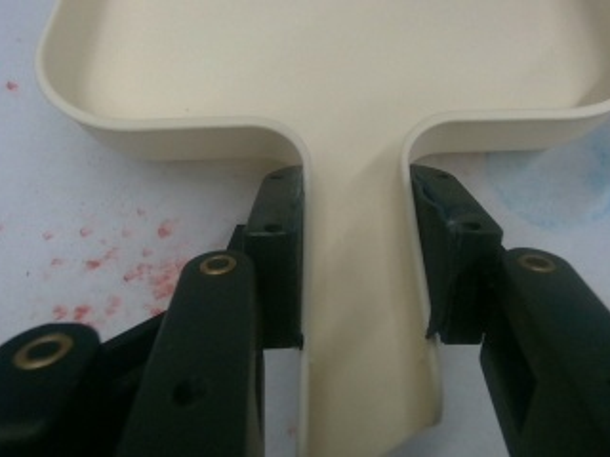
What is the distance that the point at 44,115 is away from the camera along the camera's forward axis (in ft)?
0.500

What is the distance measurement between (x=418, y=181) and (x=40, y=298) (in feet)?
0.397

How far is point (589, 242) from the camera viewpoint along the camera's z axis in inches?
4.88

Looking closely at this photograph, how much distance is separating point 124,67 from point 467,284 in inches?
4.94

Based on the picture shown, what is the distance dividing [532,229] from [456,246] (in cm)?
7.2

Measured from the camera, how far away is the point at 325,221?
110 millimetres

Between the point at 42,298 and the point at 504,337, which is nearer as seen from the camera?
the point at 504,337

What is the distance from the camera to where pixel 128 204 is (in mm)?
141

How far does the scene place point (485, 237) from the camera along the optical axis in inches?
2.78

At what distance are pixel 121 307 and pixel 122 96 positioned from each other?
66 millimetres

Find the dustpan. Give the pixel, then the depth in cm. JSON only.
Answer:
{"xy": [349, 77], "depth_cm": 13.3}

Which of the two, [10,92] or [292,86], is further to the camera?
[10,92]

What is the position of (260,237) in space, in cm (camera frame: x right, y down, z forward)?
(-0.8, 0.2, 7.3)

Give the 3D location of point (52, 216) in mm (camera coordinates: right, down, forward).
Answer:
(-83, -4, 142)

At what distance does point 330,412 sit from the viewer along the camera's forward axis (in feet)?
0.302

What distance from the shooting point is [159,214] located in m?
0.139

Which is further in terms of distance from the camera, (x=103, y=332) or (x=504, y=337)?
(x=103, y=332)

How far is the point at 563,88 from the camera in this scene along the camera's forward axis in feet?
0.413
